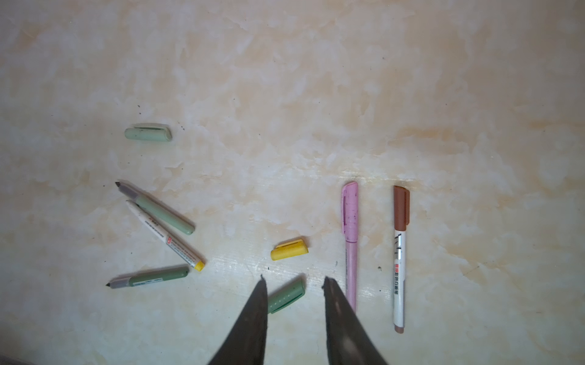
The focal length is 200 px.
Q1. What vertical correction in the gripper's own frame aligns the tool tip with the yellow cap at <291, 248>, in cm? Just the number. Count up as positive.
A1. -8.3

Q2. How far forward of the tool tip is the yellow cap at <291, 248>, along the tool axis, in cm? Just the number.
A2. 10.4

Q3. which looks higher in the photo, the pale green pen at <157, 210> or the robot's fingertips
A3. the pale green pen at <157, 210>

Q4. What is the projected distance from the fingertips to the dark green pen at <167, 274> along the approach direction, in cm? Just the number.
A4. 11.3

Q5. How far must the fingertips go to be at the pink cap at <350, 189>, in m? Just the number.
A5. 0.137

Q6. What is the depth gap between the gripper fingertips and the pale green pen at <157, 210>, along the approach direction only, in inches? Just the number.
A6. 5.7

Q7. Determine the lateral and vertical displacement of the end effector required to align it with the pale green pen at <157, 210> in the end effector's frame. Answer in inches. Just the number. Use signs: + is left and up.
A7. 6.6, -2.5

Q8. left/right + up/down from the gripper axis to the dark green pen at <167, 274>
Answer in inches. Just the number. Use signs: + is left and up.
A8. 6.2, -5.2

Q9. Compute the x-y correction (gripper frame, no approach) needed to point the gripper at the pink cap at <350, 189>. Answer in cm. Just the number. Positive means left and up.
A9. -6.0, -2.2

